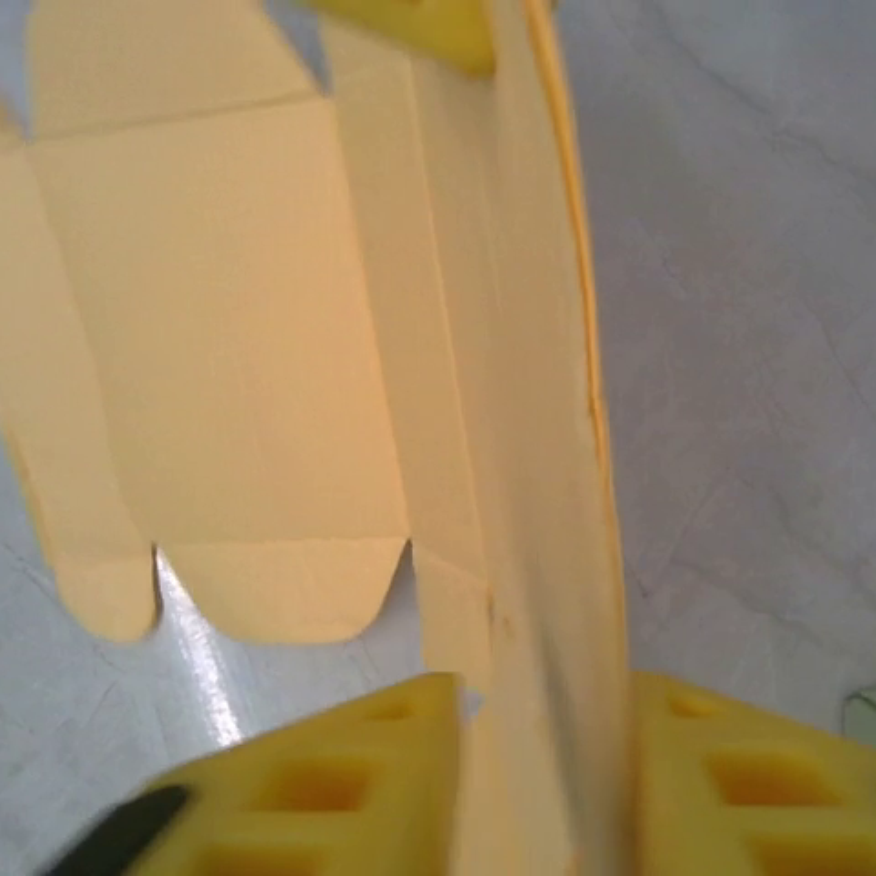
Prompt: From the wrist camera view, how far is the paper box seen at (208,329) from the fingertips, in centimeters? No need to be exact. Answer in JSON.
Response: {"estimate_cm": 21}

